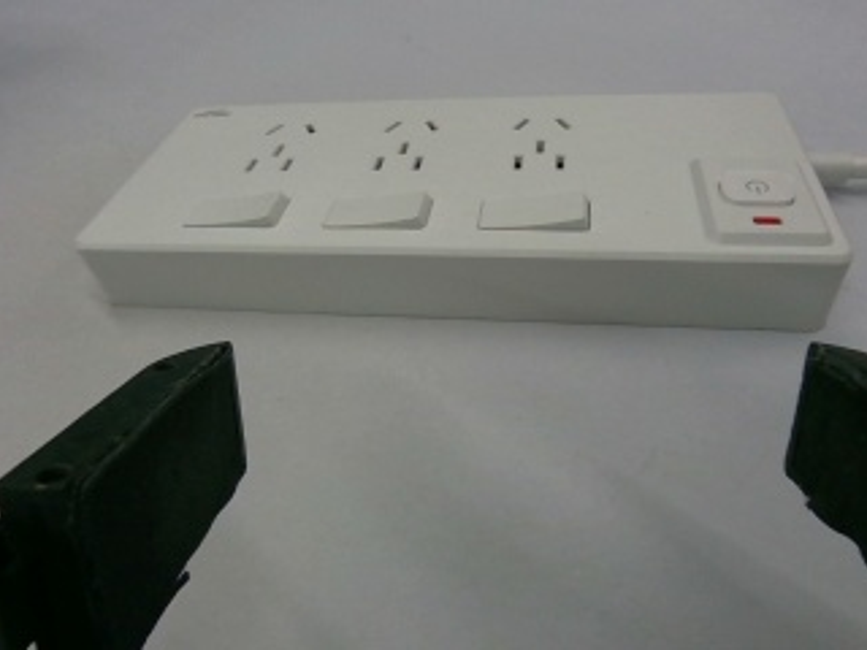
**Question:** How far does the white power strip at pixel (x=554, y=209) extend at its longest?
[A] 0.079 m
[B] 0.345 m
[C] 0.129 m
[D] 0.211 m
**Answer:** [D]

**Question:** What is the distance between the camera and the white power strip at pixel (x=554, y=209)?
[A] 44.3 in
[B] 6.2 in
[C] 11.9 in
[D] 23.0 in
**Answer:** [B]

